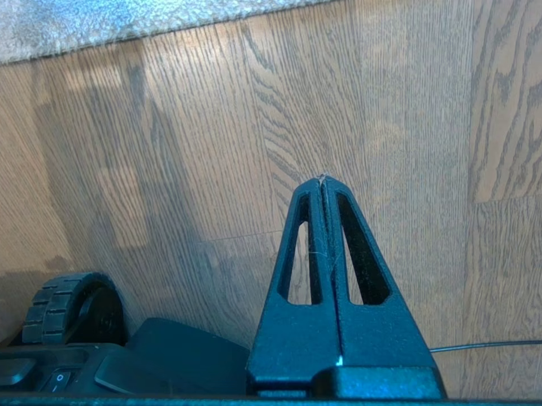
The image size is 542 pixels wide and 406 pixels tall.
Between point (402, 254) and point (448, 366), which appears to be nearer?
point (402, 254)

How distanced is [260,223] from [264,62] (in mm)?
209

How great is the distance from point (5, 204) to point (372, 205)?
1.665 ft

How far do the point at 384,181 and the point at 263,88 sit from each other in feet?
0.63

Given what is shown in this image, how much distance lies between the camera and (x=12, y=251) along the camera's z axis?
1.830ft

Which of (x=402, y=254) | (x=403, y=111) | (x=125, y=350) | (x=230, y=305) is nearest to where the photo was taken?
(x=125, y=350)

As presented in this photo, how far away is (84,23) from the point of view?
410 millimetres

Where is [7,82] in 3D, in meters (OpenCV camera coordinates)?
(-0.315, -0.145, 0.454)

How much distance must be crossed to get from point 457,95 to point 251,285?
37.9 cm

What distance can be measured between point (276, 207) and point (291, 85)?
16.0 centimetres

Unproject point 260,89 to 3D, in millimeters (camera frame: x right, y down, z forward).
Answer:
(-12, -134, 433)

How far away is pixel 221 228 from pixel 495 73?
392mm

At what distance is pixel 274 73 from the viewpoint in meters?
0.42

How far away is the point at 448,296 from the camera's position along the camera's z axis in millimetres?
524

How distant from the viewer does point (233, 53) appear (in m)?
0.42

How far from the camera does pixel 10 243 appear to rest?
0.55 meters

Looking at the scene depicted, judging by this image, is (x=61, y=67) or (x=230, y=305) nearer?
(x=61, y=67)

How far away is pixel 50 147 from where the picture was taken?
0.48 m

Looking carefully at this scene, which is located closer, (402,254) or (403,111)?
(403,111)

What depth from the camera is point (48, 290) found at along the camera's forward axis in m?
0.48

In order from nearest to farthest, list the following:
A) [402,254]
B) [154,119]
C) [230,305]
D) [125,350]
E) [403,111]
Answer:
[125,350] < [403,111] < [154,119] < [402,254] < [230,305]

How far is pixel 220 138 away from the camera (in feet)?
1.51

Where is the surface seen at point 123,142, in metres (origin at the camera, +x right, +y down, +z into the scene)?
(-0.187, -0.076, 0.475)
